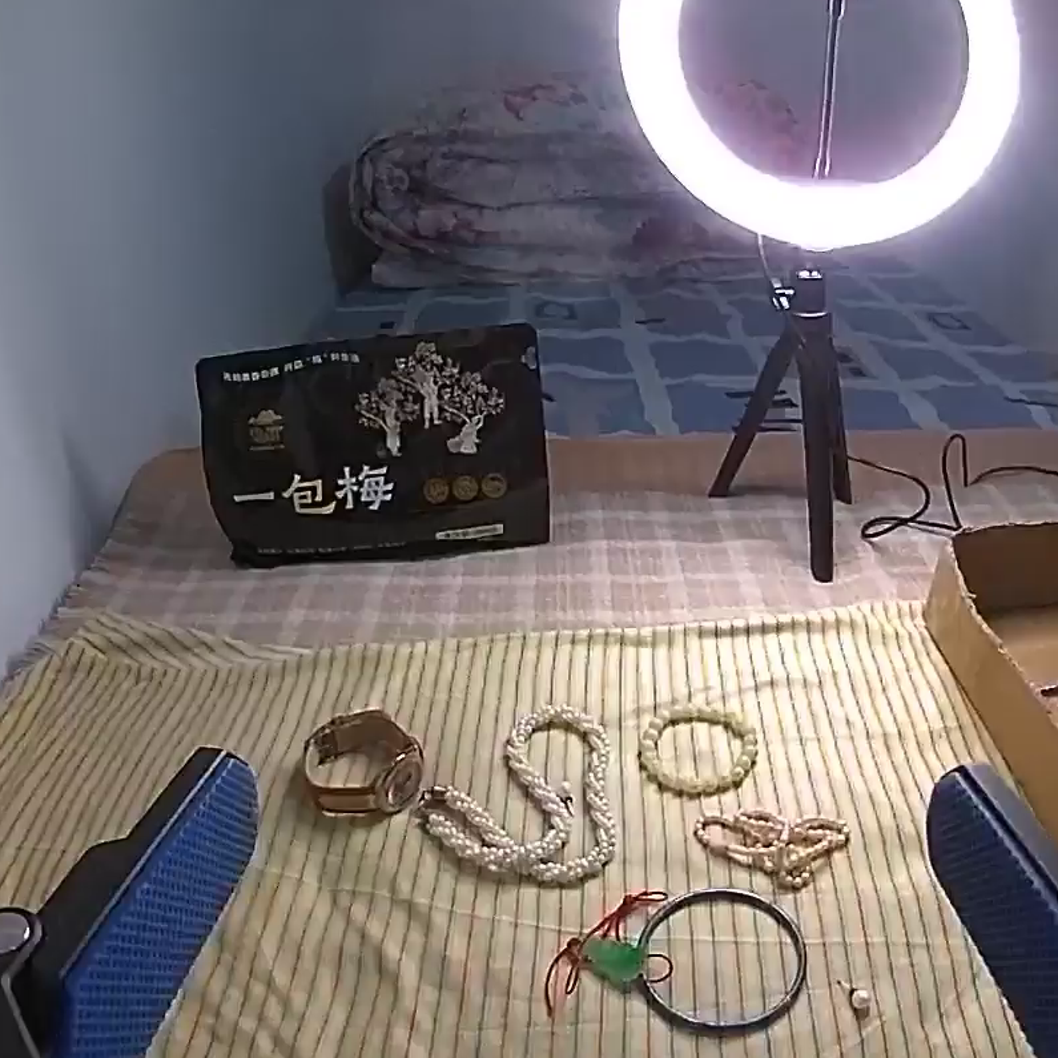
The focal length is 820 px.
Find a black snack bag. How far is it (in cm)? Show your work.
Position in the image: (395, 443)
Opposite edges: (365, 338), (383, 557)
Size in pixels = √((383 - 365)² + (557 - 338)²) = 220 px
Physical size ≈ 14.8 cm
Depth = focal length × physical size / size in pixels = 820 × 14.8 / 220 = 55.2 cm
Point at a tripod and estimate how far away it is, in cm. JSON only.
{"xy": [803, 348], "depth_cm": 51.8}
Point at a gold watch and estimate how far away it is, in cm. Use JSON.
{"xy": [366, 732], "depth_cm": 40.4}
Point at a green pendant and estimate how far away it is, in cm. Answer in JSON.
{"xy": [611, 960], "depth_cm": 29.9}
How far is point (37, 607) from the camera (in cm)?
48.2
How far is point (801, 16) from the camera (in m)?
1.401
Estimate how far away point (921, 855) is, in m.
0.339
